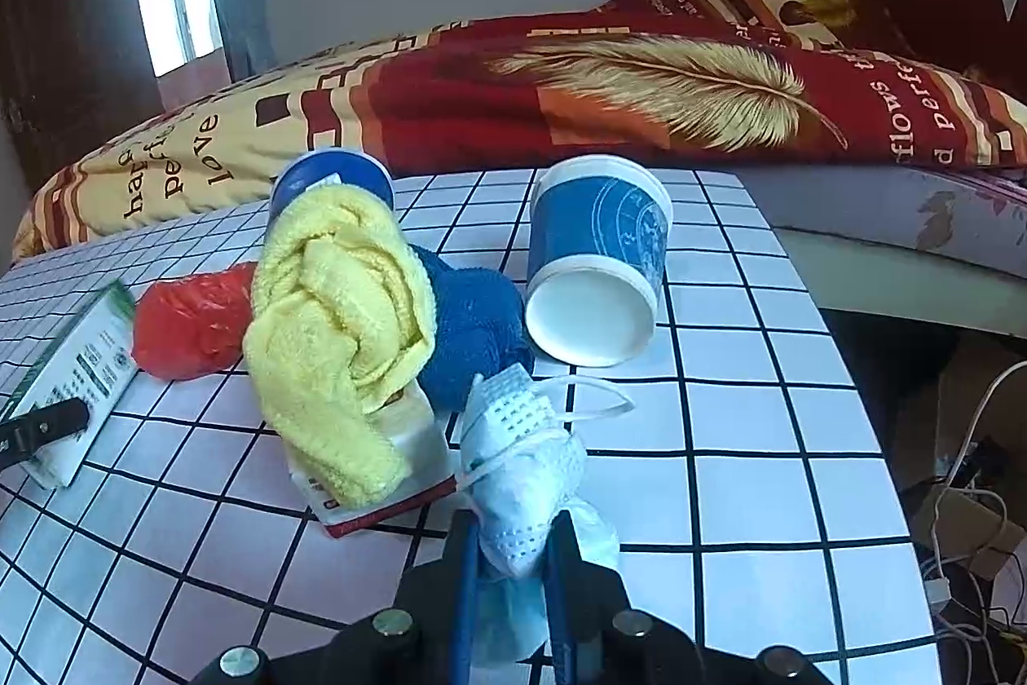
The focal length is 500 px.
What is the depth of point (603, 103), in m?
0.38
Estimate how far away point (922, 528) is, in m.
0.48
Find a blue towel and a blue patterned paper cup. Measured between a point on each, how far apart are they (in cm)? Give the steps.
Blue towel: at (480, 307), depth: about 18.1 cm
Blue patterned paper cup: at (602, 215), depth: about 19.5 cm
Difference in the image plane: about 6.5 cm
Depth difference = 19.5 - 18.1 = 1.4 cm
Total distance = sqrt(difference in the image plane^2 + depth difference^2) = sqrt(6.5^2 + 1.4^2) = 6.6 cm
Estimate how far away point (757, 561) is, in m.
0.14
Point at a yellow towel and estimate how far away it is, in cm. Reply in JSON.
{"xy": [344, 311], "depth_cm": 14.5}
